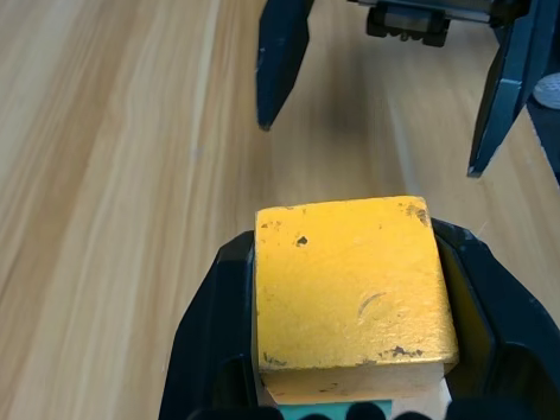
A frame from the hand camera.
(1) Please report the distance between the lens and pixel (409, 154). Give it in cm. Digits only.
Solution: 30.0
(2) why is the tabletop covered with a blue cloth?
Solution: It isn't, the surface is bare light wood grain.
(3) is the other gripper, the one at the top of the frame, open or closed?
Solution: open
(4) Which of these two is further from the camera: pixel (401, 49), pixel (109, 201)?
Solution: pixel (401, 49)
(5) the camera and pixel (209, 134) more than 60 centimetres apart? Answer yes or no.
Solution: no
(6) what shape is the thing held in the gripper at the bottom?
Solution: roughly a cube
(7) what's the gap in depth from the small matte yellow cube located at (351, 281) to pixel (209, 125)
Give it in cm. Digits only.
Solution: 23.1
